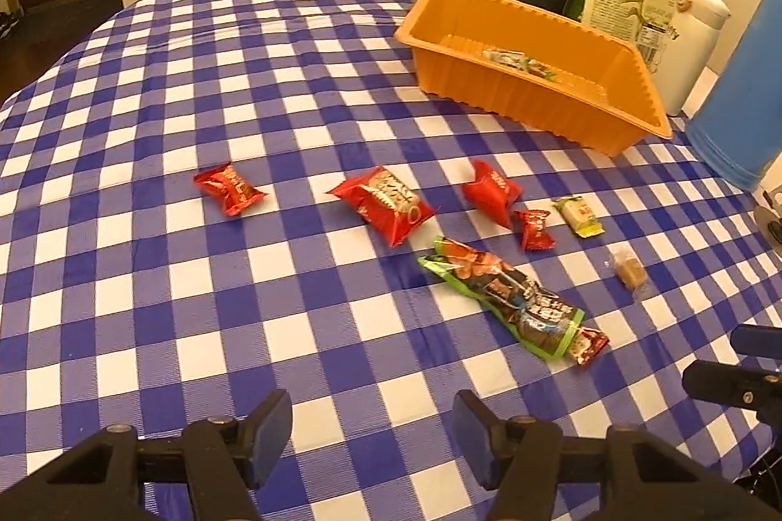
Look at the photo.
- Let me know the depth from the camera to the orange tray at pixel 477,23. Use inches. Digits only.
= 19.4
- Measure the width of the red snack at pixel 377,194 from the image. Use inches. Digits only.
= 1.4
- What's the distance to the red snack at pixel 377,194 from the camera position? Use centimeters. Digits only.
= 30.2
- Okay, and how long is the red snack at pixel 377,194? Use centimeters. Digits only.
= 5.4
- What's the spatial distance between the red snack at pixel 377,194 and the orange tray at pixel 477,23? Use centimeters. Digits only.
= 34.7
